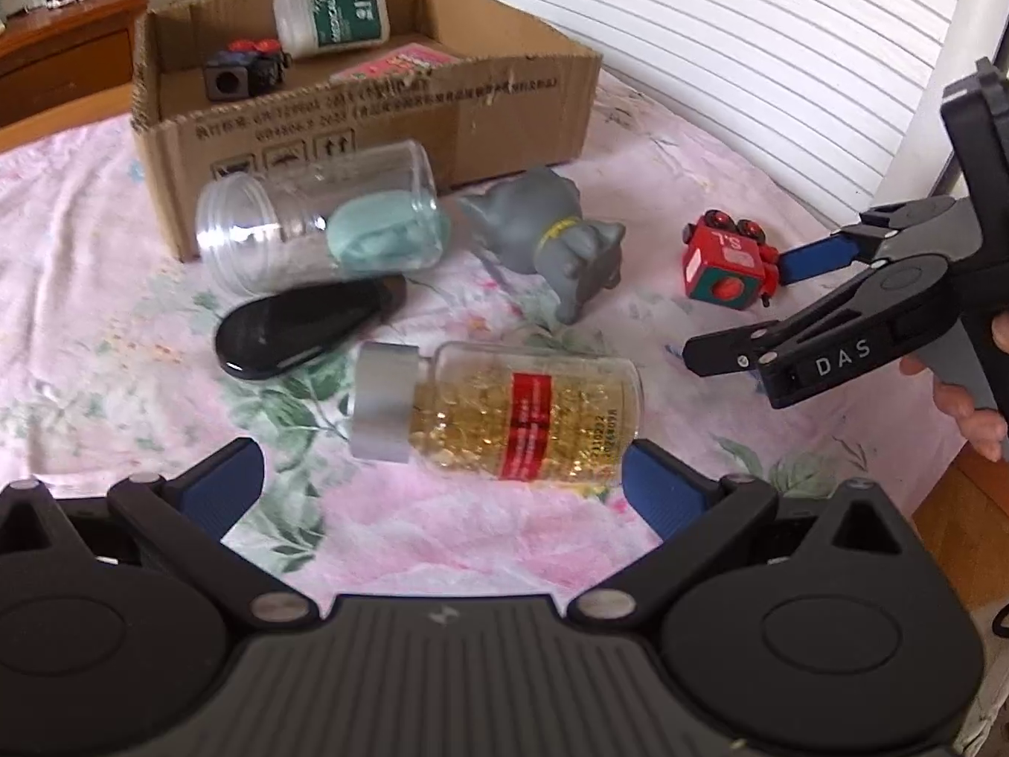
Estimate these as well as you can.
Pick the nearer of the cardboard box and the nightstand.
The cardboard box.
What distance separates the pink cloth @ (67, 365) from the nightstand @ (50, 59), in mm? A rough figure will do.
974 mm.
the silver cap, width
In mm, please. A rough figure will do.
18 mm.
